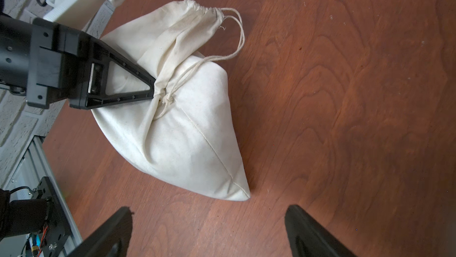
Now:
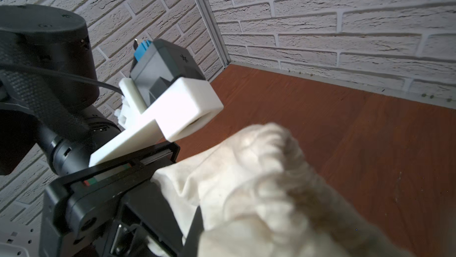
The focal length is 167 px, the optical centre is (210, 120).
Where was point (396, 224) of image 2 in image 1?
[342, 25]
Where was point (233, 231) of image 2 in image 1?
moved
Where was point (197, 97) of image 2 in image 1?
moved
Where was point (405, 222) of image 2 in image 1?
[350, 18]
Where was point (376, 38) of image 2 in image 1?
out of view
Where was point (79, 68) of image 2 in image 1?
moved
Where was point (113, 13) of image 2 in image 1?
out of view
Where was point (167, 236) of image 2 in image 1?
moved
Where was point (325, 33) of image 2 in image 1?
out of view
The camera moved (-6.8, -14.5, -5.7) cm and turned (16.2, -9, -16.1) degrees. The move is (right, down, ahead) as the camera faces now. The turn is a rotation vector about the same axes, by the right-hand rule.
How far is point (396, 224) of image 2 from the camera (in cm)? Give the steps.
Match in image 1: (342, 25)
Lens distortion: small, but non-square pixels can throw off triangulation
Depth by eye ~ 25.1 cm
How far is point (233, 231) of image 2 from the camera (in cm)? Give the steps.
Match in image 1: it moved, so can't triangulate
Depth by eye ~ 7.1 cm
